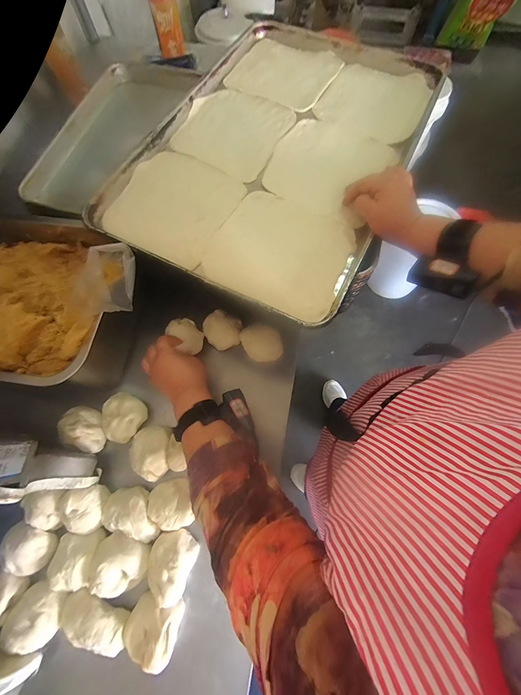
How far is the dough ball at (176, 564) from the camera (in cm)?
38.9
